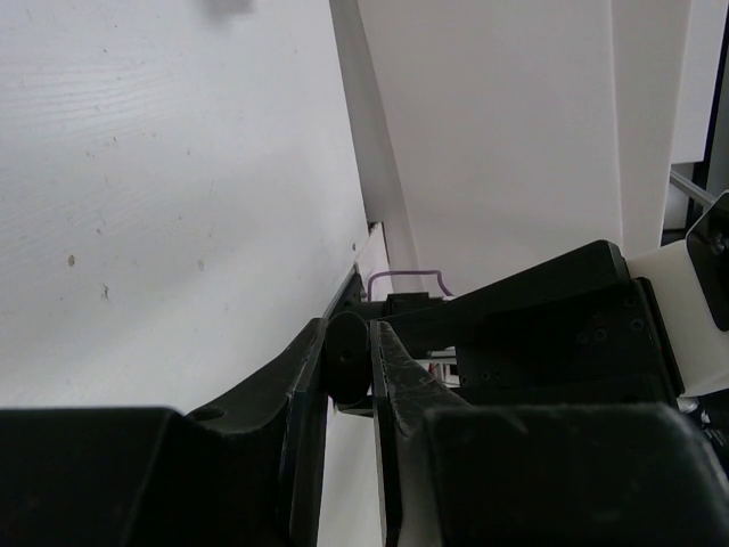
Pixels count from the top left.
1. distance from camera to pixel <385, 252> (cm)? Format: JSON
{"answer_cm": 91.4}
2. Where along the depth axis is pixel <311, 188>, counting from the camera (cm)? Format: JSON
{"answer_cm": 55.5}
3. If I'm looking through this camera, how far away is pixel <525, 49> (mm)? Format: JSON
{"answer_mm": 744}
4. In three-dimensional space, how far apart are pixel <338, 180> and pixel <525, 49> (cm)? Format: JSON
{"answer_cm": 40.1}
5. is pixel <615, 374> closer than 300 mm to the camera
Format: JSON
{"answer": true}
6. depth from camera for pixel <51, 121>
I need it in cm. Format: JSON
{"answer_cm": 22.3}
